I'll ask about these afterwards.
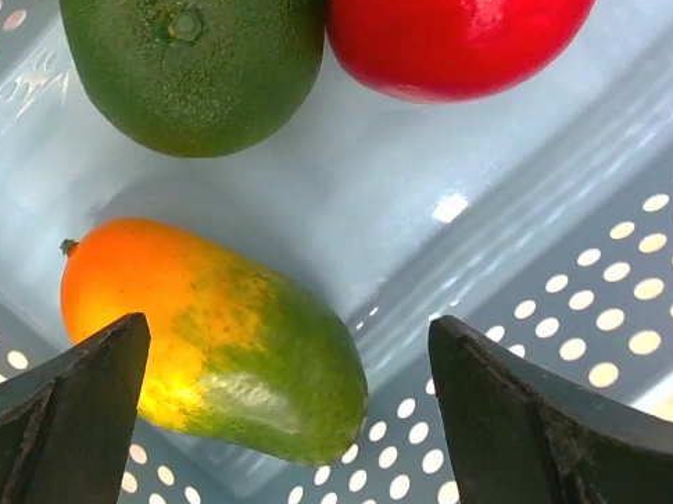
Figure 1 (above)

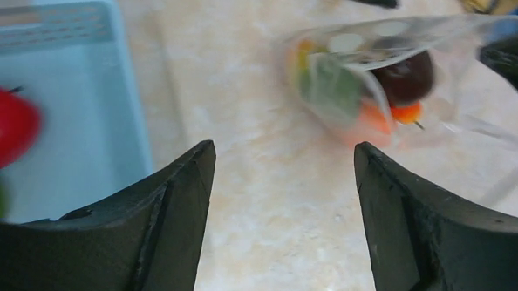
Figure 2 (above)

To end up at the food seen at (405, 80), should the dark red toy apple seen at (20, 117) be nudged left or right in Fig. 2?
right
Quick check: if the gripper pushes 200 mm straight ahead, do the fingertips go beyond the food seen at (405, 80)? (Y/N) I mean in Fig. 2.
Y
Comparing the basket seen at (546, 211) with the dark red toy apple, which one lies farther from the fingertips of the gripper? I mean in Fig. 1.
the basket
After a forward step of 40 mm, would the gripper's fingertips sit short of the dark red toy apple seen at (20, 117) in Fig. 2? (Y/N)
Y
